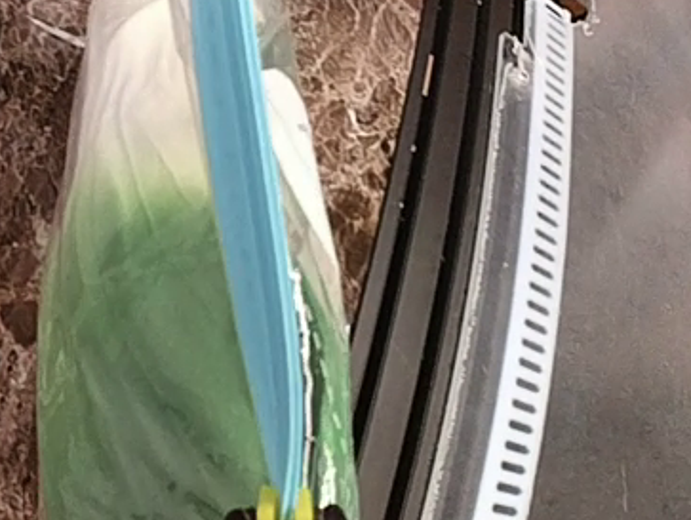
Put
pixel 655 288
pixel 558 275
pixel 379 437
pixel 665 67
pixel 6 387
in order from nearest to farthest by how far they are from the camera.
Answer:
pixel 6 387, pixel 379 437, pixel 558 275, pixel 655 288, pixel 665 67

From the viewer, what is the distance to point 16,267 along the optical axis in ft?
0.70

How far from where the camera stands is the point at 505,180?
35.7 centimetres

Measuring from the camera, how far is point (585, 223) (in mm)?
389

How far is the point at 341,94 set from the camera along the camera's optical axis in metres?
0.31

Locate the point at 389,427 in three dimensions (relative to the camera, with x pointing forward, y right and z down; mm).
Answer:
(281, 20, 73)

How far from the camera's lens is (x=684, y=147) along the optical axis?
494 millimetres

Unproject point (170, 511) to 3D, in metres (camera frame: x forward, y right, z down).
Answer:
(0.108, -0.030, 0.045)

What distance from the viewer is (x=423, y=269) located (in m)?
0.31

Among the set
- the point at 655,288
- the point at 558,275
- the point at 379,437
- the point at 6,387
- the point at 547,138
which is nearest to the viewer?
the point at 6,387

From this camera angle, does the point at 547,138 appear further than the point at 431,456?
Yes

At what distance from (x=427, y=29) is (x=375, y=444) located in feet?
0.75

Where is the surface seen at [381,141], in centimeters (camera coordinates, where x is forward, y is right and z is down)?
(31.8, 1.8, -5.8)

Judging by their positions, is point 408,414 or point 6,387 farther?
point 408,414

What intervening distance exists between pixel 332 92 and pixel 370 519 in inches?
7.76

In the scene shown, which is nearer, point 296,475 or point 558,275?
point 296,475

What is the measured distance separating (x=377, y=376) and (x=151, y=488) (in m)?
0.18

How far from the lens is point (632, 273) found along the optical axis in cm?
40.6

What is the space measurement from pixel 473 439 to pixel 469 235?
10.2 cm

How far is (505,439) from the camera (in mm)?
315

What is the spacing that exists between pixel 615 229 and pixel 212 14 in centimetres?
38.3

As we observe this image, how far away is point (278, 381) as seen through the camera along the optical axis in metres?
0.09

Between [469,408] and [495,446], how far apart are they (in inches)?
1.03
